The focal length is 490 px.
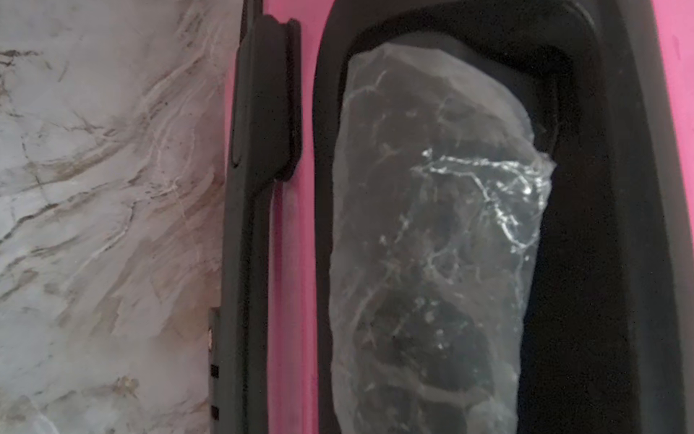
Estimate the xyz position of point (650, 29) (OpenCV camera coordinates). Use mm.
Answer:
(71, -41, 120)

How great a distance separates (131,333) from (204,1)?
7.55 inches

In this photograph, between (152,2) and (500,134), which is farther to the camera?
(152,2)

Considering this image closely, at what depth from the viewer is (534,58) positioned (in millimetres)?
121

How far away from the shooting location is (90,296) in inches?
9.79

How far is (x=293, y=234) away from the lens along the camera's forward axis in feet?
0.463

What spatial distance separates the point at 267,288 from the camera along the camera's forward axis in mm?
145

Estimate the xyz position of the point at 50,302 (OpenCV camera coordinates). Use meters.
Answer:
(-0.152, 0.041, 0.239)

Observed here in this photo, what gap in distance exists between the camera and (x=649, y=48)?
118mm

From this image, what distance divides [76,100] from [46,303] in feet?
0.333

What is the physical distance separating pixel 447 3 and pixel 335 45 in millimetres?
29

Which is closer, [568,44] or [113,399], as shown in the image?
[568,44]

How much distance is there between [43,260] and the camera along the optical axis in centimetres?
24.0

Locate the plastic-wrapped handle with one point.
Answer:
(431, 309)

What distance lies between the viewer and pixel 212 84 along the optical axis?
0.974 feet

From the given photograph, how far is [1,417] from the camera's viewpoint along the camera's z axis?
0.223 meters

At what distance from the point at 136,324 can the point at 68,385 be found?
4.2 cm

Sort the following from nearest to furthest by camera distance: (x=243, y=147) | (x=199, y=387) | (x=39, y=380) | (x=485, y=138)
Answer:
(x=485, y=138) < (x=243, y=147) < (x=39, y=380) < (x=199, y=387)
